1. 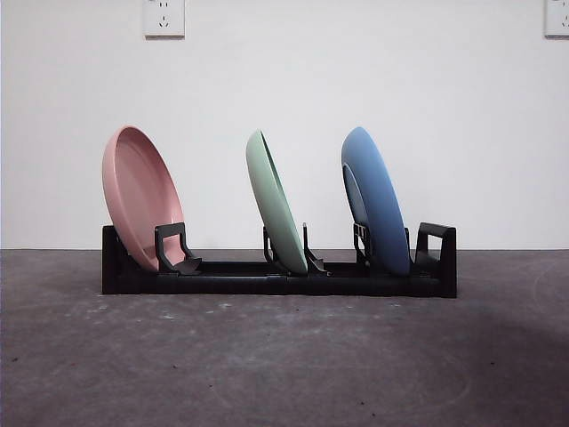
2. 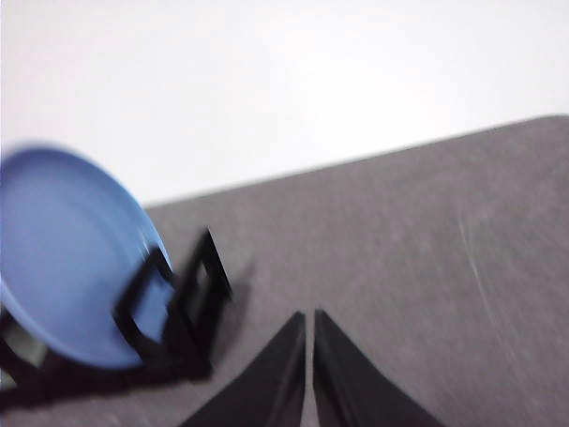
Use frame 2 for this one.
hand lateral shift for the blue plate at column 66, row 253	20.9 centimetres left
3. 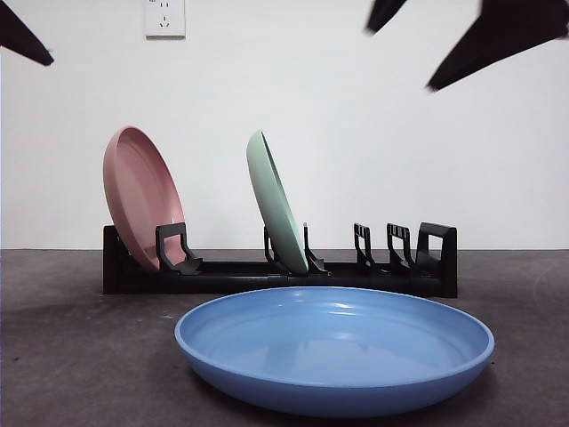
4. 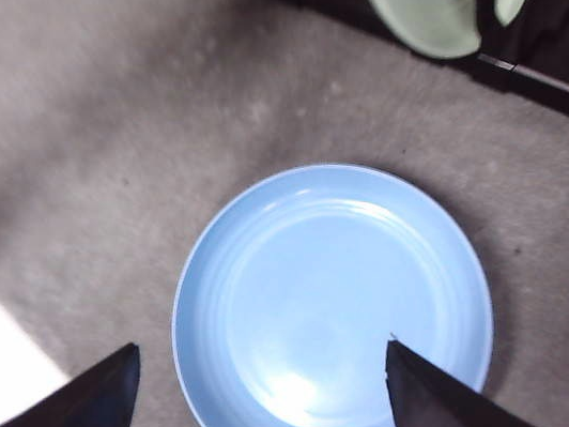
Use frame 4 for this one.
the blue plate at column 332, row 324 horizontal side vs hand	Right
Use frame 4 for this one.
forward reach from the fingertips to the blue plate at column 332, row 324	16.4 centimetres
